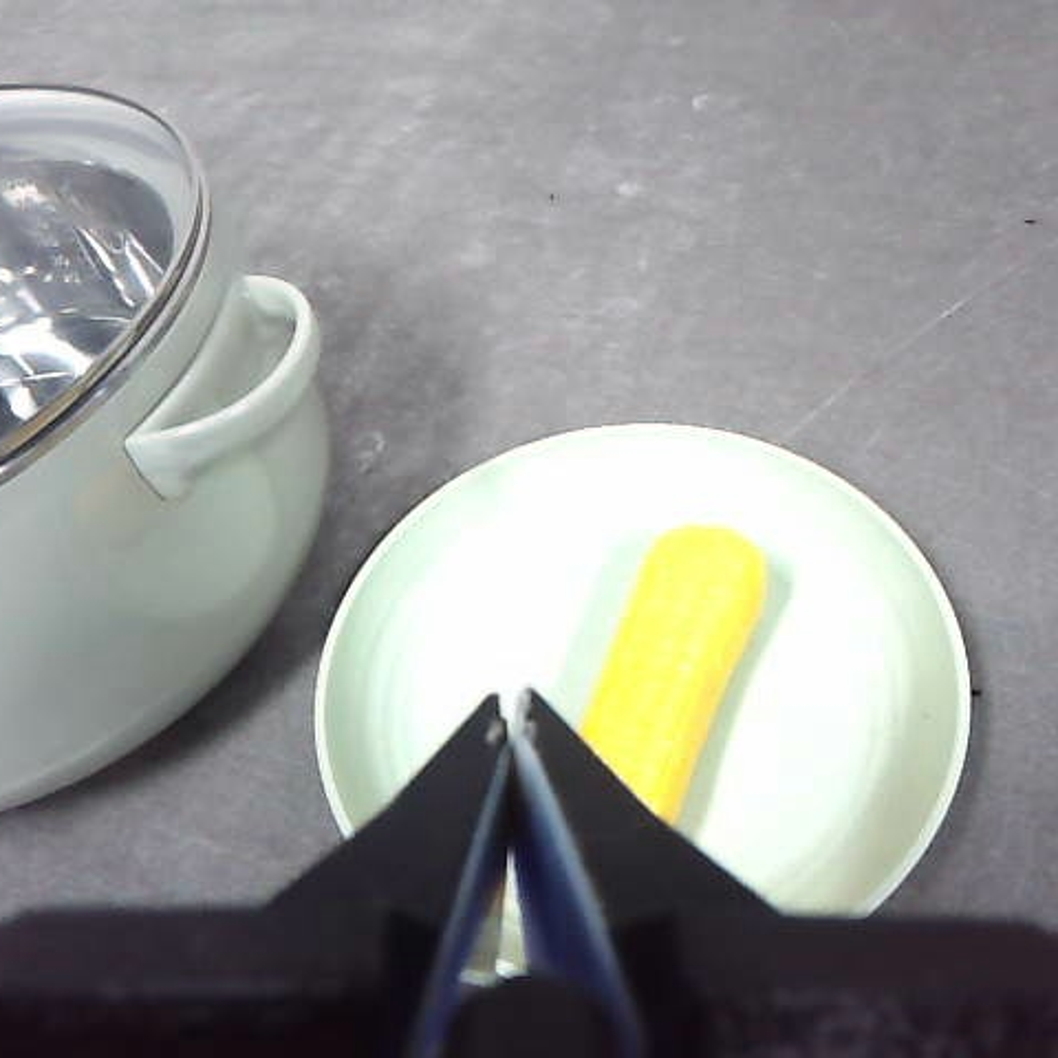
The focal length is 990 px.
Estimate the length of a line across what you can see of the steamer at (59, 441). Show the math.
Physical size ~ 25.0 cm
Edges: (59, 89), (59, 787)
Apparent size = 787 - 89 = 698 px
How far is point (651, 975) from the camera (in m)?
0.063
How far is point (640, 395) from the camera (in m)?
0.418
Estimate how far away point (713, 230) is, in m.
0.478
